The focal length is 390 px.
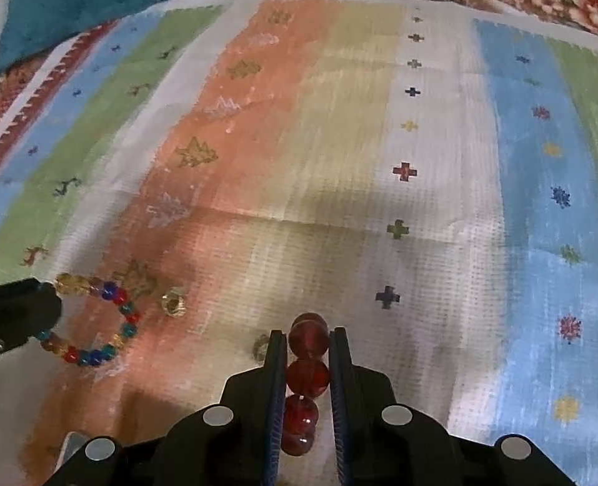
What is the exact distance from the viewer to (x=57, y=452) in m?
0.207

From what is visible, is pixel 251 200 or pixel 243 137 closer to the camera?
pixel 251 200

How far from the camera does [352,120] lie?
0.350 metres

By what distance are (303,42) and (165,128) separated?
0.203m

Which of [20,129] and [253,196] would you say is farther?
[20,129]

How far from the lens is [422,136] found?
12.91 inches

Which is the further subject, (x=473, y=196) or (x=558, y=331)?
(x=473, y=196)

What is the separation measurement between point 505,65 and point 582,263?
273mm

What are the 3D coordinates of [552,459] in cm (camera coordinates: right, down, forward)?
(15.9, 13.7, 17.5)

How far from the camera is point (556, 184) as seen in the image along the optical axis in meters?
0.283

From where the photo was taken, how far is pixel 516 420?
0.638ft

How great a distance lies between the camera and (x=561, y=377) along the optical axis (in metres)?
0.203

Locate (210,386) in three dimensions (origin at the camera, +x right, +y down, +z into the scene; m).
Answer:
(-0.058, 0.093, 0.234)

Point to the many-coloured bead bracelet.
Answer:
[96,322]

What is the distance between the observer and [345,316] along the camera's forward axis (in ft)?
0.824

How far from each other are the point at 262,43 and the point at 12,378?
1.510 ft

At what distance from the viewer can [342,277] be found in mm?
267

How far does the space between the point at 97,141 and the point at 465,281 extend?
399 mm
